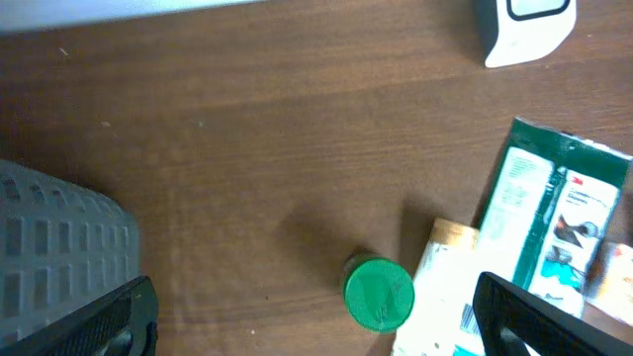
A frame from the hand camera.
Which side of the grey basket located at (69, 231) do I nudge, right or left, so it ends up farther from the middle of the image? Right.
If a printed copy of the photo were rotated by 180 degrees twice, where would the grey basket located at (69, 231) be, right or left? Left.
